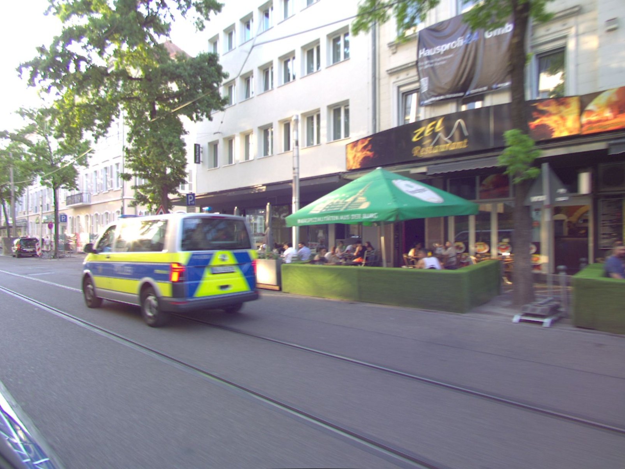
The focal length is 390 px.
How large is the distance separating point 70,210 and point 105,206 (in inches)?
395

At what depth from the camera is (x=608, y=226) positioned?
10.3m

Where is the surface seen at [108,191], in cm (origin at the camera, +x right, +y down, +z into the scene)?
(-1847, -379, 3551)

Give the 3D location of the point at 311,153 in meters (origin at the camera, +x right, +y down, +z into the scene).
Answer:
(-0.05, -3.61, 17.99)

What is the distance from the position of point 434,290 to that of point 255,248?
13.0 feet

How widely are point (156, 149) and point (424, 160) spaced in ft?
36.5

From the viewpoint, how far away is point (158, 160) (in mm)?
16389

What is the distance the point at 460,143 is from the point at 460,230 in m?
5.07

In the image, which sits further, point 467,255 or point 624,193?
point 467,255

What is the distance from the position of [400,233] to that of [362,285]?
6435mm

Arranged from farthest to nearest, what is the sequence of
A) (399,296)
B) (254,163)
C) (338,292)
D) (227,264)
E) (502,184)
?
1. (254,163)
2. (502,184)
3. (338,292)
4. (399,296)
5. (227,264)

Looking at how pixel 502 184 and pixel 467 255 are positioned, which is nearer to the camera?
pixel 502 184

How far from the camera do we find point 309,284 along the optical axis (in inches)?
421

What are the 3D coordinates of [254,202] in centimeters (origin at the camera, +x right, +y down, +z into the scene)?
(-313, -167, 2116)

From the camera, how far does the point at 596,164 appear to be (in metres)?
10.4

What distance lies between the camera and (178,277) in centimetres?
609

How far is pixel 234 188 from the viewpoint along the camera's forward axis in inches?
873

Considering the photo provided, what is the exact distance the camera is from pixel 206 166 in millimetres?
24197

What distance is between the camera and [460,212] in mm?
10201

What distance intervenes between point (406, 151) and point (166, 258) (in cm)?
833

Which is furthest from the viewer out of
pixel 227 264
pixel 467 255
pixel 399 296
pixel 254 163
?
pixel 254 163

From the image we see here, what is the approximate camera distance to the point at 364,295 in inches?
373

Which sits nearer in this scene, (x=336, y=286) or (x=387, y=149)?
(x=336, y=286)
